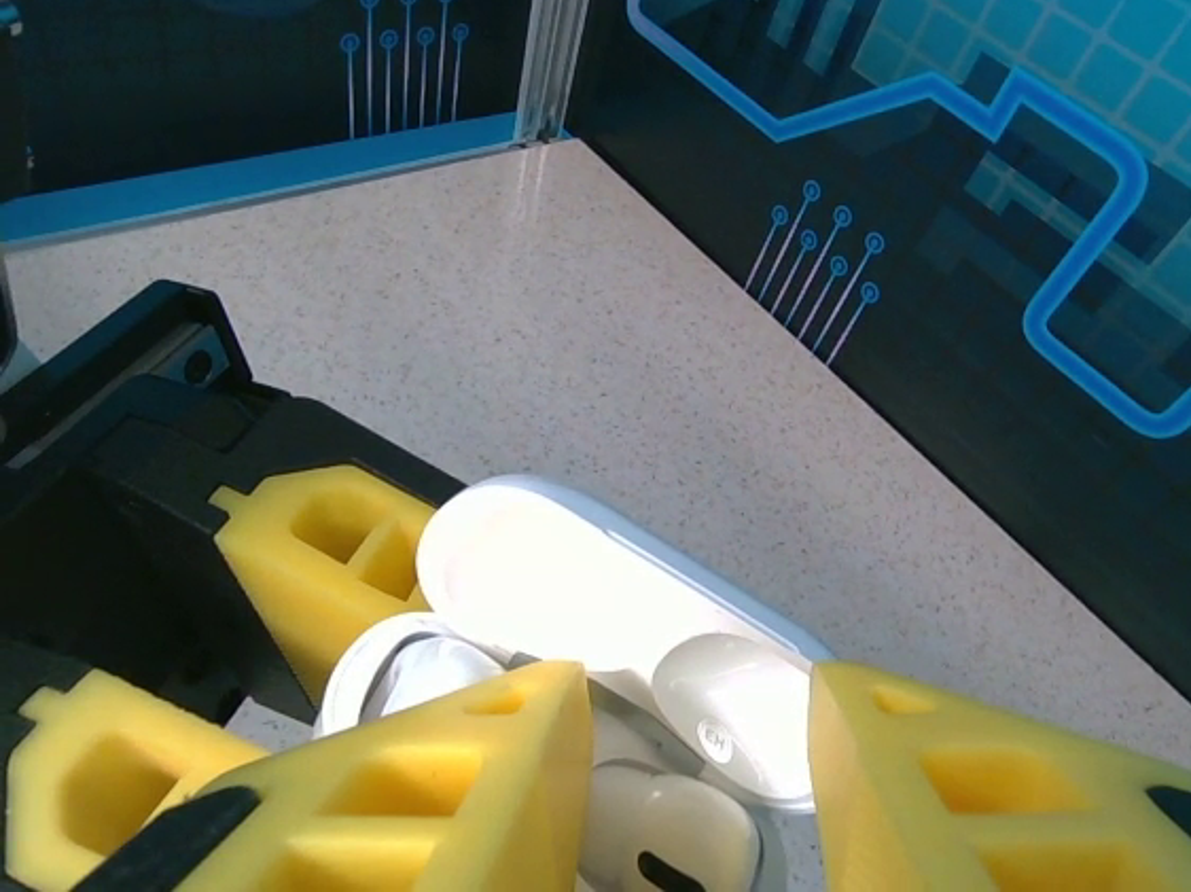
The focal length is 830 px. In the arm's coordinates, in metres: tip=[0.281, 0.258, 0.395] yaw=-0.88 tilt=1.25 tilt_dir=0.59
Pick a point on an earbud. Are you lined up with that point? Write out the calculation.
Earbud: at (658, 829)
Where the gripper would land if lowered vertically: (689, 705)
Gap right in the picture: about -0.001 m
Gap up in the picture: about -0.011 m
Picture right, in the arm's axes = (cos(yaw), sin(yaw)) = (cos(-0.88), sin(-0.88)) = (0.637, -0.771)
Picture up, in the arm's axes = (-sin(yaw), cos(yaw)) = (0.771, 0.637)
Move = gap right * picture right + gap up * picture up = -0.001 * (0.637, -0.771) + (-0.011) * (0.771, 0.637) = (-0.009, -0.006) m
Goal = tip + move = (0.281, 0.258) + (-0.009, -0.006) = (0.272, 0.252) m
Length of the move = sqrt((-0.009)^2 + (-0.006)^2) = 0.011 m
Lined up (within 0.02 m)? 0.011 < 0.02, so yes
